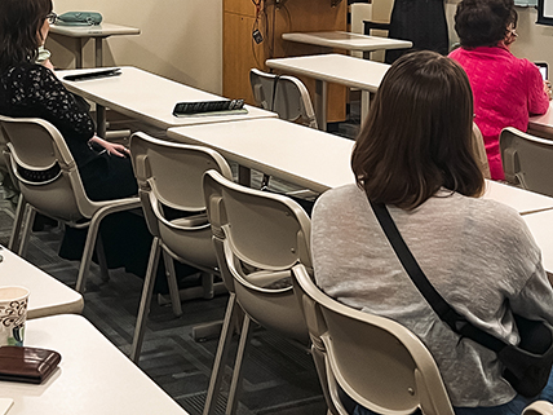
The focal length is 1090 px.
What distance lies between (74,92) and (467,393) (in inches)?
134

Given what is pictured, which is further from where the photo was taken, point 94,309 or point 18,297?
point 94,309

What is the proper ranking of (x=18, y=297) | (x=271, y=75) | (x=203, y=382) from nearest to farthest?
1. (x=18, y=297)
2. (x=203, y=382)
3. (x=271, y=75)

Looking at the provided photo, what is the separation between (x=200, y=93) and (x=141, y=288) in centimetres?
102

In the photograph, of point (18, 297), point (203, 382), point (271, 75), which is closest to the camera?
point (18, 297)

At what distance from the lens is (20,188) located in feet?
14.2

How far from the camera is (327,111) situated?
7.74 m

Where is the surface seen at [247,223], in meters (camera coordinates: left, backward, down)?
(0.08, -3.02, 0.04)

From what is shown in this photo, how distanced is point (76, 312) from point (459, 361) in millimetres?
788

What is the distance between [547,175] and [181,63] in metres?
5.10

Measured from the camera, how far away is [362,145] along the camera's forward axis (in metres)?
2.34

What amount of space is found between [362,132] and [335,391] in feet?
1.83

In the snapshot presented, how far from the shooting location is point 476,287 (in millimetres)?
2165

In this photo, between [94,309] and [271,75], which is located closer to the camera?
[94,309]

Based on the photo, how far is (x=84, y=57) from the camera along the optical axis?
7869 mm

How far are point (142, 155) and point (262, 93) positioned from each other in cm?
204

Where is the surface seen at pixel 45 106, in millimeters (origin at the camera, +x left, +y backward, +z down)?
(880, -4137, -385)

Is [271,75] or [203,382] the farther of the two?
[271,75]

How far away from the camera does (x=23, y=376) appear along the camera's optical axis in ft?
6.40

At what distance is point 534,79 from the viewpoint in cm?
423

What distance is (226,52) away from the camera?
8.32 metres

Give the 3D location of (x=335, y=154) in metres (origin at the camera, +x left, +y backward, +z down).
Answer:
(-0.21, -3.84, -0.19)

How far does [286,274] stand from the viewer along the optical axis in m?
2.97
